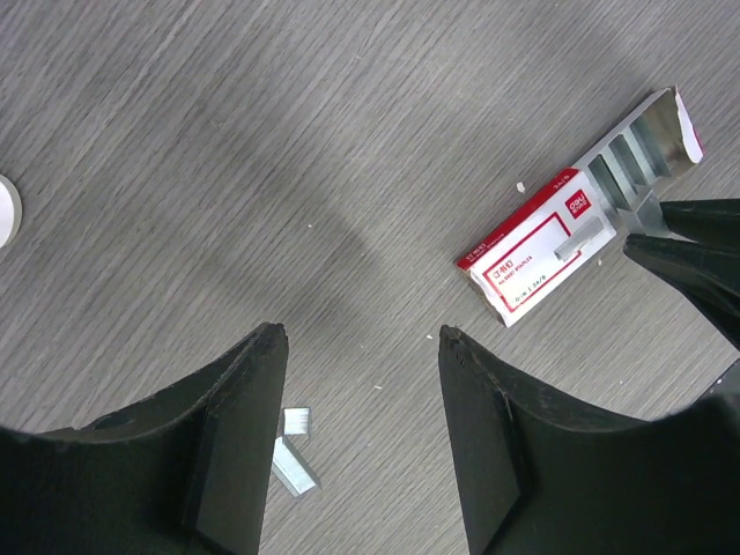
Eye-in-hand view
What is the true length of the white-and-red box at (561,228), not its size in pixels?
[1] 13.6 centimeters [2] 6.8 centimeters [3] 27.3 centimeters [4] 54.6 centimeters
2
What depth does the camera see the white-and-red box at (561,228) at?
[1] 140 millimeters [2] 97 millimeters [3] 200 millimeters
3
